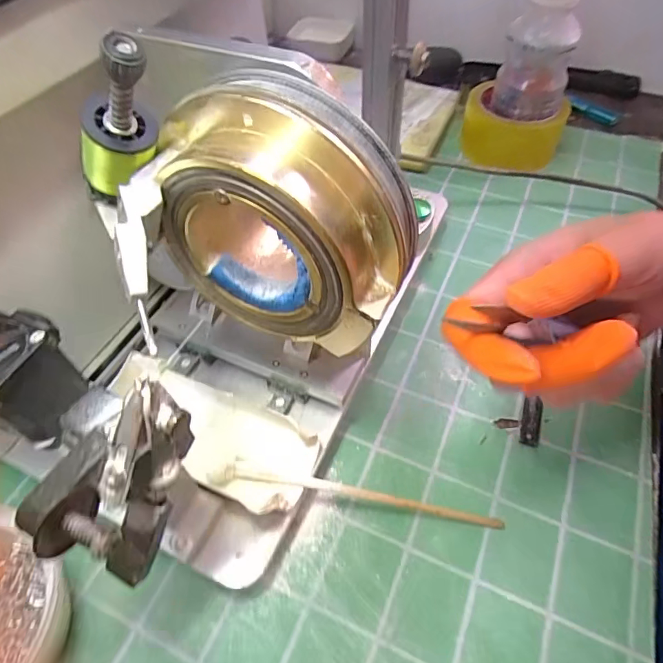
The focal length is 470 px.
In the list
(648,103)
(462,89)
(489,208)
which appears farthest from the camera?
(648,103)

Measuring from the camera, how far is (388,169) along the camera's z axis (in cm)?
17.8

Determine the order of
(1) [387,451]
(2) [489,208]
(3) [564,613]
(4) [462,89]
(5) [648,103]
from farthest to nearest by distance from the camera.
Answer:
(5) [648,103]
(4) [462,89]
(2) [489,208]
(1) [387,451]
(3) [564,613]

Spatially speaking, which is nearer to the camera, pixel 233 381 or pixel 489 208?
pixel 233 381

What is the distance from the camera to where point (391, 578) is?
0.255 m

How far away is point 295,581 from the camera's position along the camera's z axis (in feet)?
0.833

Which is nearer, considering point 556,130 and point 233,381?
point 233,381

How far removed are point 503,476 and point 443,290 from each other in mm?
154

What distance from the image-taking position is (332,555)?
26.2 centimetres

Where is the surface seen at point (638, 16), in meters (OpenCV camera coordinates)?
(0.320, -0.329, 0.488)

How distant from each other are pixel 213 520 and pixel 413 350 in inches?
6.97

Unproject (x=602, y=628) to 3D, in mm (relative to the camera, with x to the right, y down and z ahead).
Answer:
(137, 150, 237)

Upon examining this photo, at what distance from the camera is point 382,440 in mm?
303

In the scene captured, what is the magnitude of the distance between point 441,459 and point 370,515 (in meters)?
0.057

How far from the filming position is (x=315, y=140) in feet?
0.542

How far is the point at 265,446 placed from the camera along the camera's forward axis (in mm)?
284

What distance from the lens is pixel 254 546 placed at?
9.77 inches

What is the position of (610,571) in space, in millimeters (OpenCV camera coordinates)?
(150, 129, 253)

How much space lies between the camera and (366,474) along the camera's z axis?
0.289 metres

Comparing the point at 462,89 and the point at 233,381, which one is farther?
the point at 462,89

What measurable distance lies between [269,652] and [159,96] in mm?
272

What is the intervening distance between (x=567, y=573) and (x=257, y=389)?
205 millimetres

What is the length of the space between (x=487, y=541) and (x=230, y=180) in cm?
23.3
